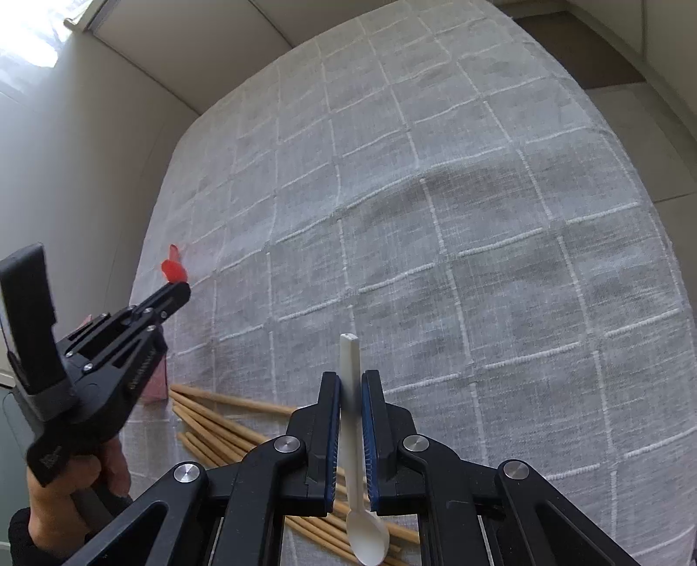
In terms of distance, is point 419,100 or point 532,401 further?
point 419,100

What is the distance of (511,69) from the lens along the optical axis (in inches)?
7.68

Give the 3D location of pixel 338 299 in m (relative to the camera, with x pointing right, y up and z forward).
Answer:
(-0.008, -0.007, 0.209)

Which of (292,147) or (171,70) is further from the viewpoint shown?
(171,70)

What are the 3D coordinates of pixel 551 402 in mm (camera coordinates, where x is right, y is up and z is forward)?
(106, -59, 128)

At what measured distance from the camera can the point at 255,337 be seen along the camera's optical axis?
235mm

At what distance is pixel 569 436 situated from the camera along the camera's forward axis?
11.7 centimetres

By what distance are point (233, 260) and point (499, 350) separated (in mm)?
237

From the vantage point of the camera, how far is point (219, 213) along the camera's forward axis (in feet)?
1.039

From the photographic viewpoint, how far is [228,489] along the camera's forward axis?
0.057 meters

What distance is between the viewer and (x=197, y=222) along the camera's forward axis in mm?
335

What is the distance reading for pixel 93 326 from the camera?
0.445 ft

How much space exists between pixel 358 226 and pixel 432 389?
0.405 feet

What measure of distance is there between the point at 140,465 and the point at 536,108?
0.525m

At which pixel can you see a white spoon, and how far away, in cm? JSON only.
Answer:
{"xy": [355, 479], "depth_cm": 11.8}

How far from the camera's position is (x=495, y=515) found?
0.050 metres

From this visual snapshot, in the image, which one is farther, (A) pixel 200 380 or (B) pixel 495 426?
(A) pixel 200 380

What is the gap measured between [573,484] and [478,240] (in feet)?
0.511
